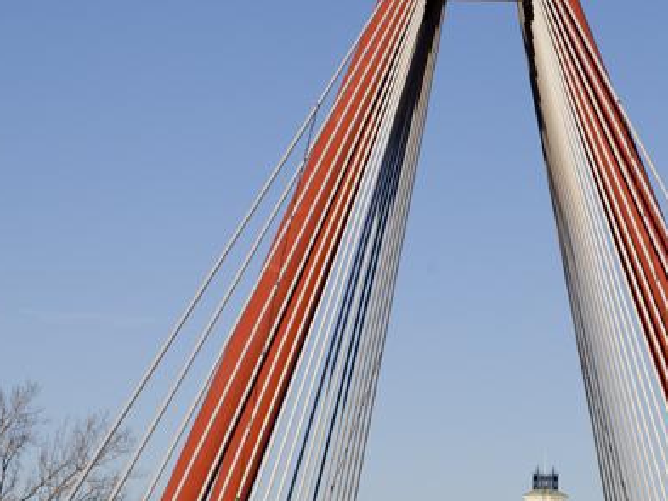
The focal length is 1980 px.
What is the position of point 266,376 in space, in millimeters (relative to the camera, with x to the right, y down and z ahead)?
(-1160, 2153, 33990)

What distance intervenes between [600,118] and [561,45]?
2.34 metres

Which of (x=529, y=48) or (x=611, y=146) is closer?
(x=611, y=146)

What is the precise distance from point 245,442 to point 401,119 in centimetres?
897

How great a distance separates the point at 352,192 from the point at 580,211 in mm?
5259

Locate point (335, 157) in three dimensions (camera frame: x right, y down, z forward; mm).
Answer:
(35, -1657, 35193)

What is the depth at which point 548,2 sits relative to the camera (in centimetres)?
3681

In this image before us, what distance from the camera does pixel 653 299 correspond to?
33825mm

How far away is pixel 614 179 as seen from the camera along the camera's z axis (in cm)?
3391

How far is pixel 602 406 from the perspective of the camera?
1703 inches

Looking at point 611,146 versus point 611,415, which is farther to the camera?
point 611,415

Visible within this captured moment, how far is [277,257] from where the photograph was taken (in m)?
34.7

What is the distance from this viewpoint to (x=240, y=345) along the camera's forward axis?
33.8 m

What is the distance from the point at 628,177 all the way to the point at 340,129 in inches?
208

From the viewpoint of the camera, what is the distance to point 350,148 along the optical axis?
35.7m

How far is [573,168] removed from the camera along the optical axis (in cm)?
3765

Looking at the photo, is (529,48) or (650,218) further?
(529,48)

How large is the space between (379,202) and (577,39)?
628 cm

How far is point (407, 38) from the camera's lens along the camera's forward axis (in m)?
37.7

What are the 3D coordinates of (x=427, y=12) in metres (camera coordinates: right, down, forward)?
(1.87, -4.76, 39.66)

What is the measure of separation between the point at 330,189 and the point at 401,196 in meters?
7.37
